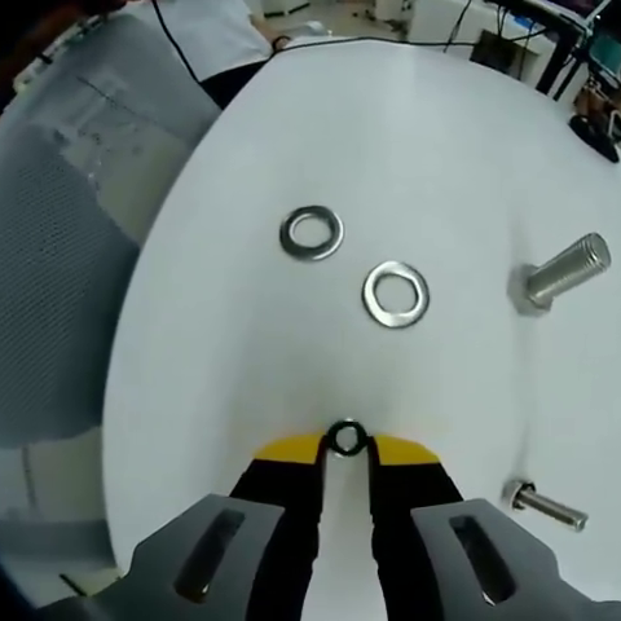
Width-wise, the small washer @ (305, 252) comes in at 1.4 in.
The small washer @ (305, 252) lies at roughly 5.7 in from the camera.
